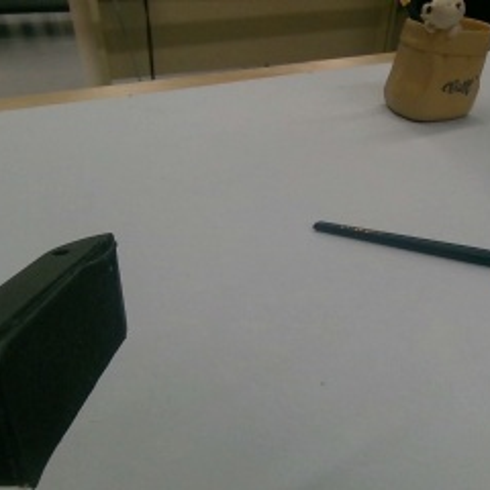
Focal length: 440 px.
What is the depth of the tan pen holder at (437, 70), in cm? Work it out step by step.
True span ≈ 7.5 cm
Edges: (396, 55), (478, 79)
Span in pixels = √((478 - 396)² + (79 - 55)²) = 85 px
Depth = focal length · true span / span in pixels = 440 · 7.5 / 85 = 38.8 cm
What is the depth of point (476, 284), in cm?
22.8
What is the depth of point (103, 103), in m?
0.39
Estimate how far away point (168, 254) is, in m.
0.23
